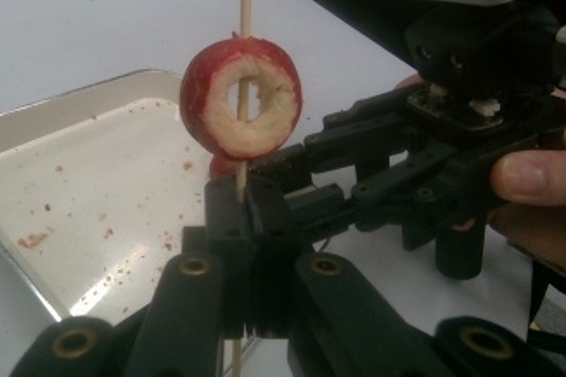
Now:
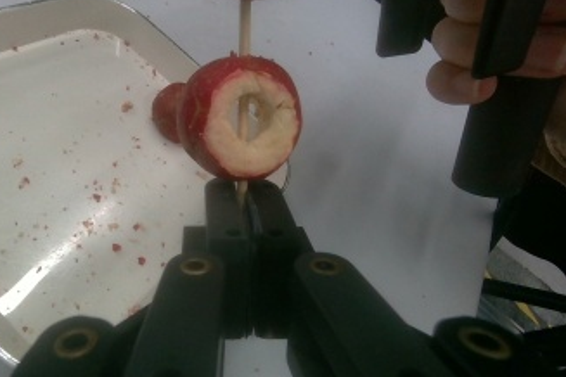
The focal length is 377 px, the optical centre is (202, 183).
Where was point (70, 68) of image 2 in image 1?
[138, 133]
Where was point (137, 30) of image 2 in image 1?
hidden
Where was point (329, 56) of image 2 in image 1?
hidden
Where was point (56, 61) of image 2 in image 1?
[127, 127]
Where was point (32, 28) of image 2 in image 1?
[108, 100]
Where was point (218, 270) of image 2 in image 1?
on the gripper
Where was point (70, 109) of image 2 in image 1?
[141, 169]
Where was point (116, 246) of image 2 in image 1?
hidden
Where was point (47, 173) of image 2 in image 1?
[127, 225]
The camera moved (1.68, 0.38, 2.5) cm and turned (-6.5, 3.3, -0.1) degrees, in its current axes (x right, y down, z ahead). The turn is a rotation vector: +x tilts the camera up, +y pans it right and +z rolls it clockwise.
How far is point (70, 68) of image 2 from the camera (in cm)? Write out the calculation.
Match in image 1: (138, 133)
Lens distortion: small
With the camera's turn undone = (138, 133) rotated by (6.5, -3.3, 0.1) degrees = (114, 88)
Disparity in x = 114 − 70 = 44 px
Pixels from centre = 114 − 202 = -88 px
Depth = (focal length × move right − pixels from centre × move ahead) ÷ disparity = (377 × 1.68 − (-88) × 2.5) ÷ 44 = (633.36 − (-220)) ÷ 44 = 853.36 ÷ 44 = 19.4 cm
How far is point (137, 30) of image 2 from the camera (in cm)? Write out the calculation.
Match in image 1: hidden, so can't triangulate
Estimated depth ≈ 21.0 cm
